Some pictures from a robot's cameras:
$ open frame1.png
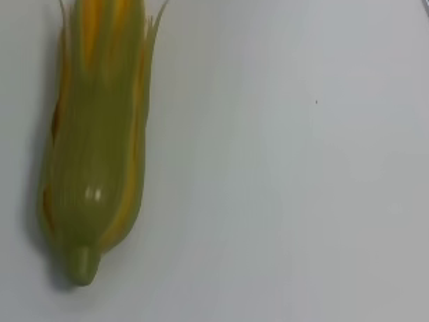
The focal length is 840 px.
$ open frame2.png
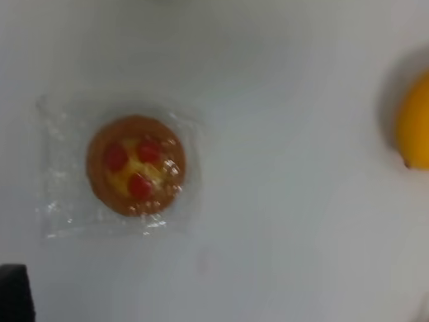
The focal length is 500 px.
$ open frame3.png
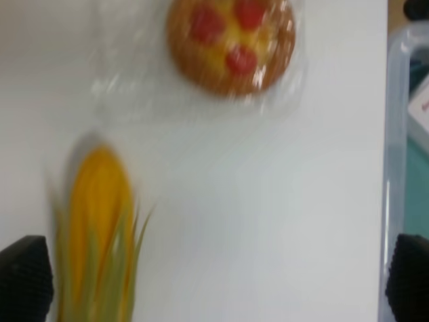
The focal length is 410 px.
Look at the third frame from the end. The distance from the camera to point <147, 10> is 490 millimetres.
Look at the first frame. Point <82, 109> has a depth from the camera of 392 millimetres.
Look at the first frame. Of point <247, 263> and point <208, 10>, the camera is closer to point <247, 263>.
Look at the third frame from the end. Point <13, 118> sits 438 millimetres from the camera.
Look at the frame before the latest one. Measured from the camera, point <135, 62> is 400 millimetres away.
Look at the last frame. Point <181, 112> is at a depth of 254 millimetres.
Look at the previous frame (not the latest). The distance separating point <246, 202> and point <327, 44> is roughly 137 millimetres.
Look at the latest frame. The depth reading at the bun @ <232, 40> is 234 millimetres.
